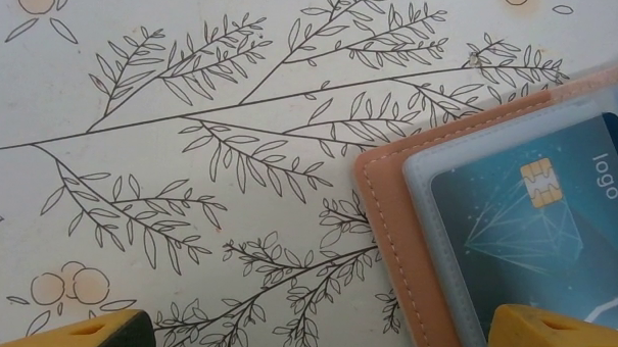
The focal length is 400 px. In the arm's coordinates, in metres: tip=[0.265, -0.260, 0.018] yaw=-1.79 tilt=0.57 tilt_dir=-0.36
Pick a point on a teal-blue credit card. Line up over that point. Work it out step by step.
Teal-blue credit card: at (542, 218)
Spot straight below the gripper: (317, 318)
Offset right in the picture ≈ 0.057 m
Offset up in the picture ≈ 0.025 m
Picture right, in the arm's axes = (cos(yaw), sin(yaw)) = (cos(-1.79), sin(-1.79)) = (-0.217, -0.976)
Picture up, in the arm's axes = (-sin(yaw), cos(yaw)) = (0.976, -0.217)
Move = offset right × picture right + offset up × picture up = 0.057 × (-0.217, -0.976) + 0.025 × (0.976, -0.217) = (0.012, -0.061) m
Target = tip + move = (0.265, -0.260) + (0.012, -0.061) = (0.277, -0.321) m
Length of the move = √(0.012² + (-0.061)²) = 0.062 m
Lined up before the move (within 0.02 m)? 0.062 ≥ 0.02, so no
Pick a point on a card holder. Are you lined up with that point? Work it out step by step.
Card holder: at (403, 247)
Spot straight below the gripper: (317, 318)
Offset right in the picture ≈ 0.023 m
Offset up in the picture ≈ 0.018 m
Picture right, in the arm's axes = (cos(yaw), sin(yaw)) = (cos(-1.79), sin(-1.79)) = (-0.217, -0.976)
Picture up, in the arm's axes = (-sin(yaw), cos(yaw)) = (0.976, -0.217)
Move = offset right × picture right + offset up × picture up = 0.023 × (-0.217, -0.976) + 0.018 × (0.976, -0.217) = (0.013, -0.026) m
Target = tip + move = (0.265, -0.260) + (0.013, -0.026) = (0.278, -0.286) m
Length of the move = √(0.013² + (-0.026)²) = 0.029 m
Lined up (within 0.02 m)? 0.029 ≥ 0.02, so no
